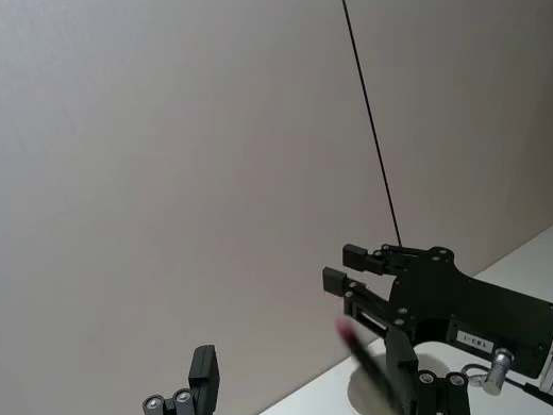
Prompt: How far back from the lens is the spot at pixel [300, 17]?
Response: It's about 0.475 m away.

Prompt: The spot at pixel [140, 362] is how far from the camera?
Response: Somewhere near 0.442 m.

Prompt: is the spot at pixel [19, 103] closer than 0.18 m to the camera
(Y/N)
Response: N.

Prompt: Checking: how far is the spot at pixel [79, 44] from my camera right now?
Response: I'd say 0.382 m.

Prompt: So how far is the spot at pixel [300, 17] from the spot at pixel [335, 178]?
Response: About 0.190 m.

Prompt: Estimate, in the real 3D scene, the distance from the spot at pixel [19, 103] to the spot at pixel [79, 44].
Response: Roughly 0.074 m in a straight line.

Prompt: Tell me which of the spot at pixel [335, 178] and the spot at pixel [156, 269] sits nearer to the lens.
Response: The spot at pixel [156, 269] is nearer the lens.

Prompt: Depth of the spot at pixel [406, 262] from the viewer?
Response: 0.299 m or so.

